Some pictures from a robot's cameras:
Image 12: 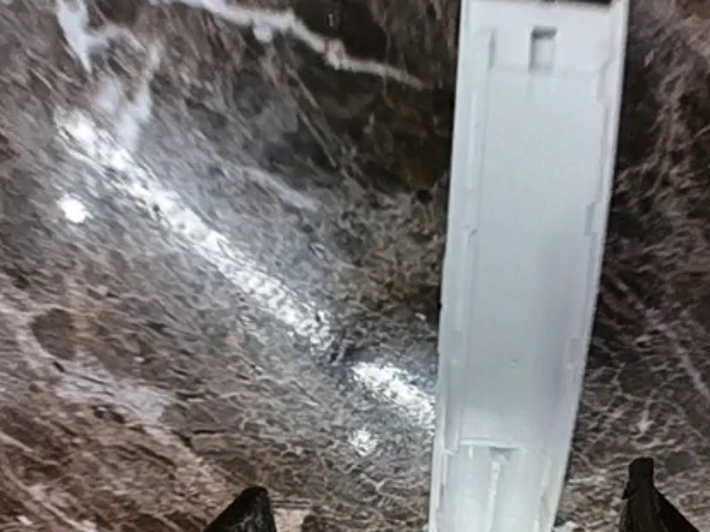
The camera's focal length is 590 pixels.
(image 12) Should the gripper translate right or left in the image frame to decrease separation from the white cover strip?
right

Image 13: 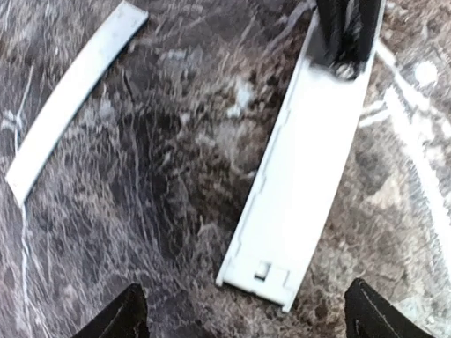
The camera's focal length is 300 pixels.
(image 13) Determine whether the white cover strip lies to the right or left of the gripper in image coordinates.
left

